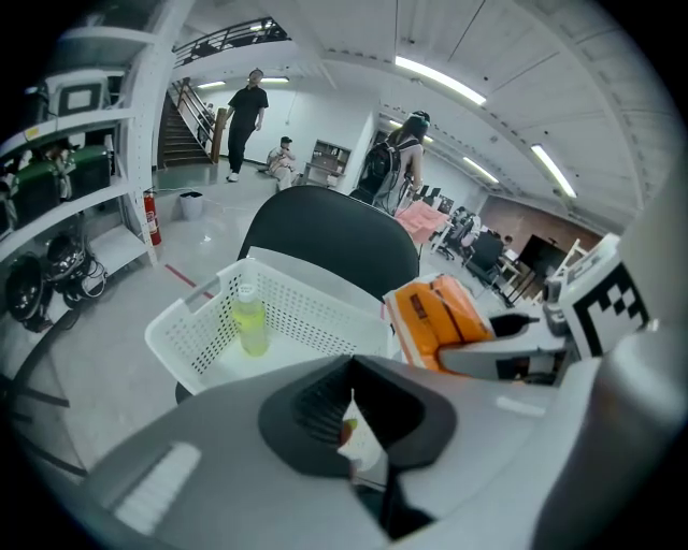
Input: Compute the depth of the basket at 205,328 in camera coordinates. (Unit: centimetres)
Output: 24.6 cm
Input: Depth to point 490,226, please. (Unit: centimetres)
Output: 422.7 cm
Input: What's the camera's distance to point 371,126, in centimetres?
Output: 334.9 cm
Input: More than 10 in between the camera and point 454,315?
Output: No
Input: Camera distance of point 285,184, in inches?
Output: 108.7 in
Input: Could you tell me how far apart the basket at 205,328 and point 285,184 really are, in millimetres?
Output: 3265 mm
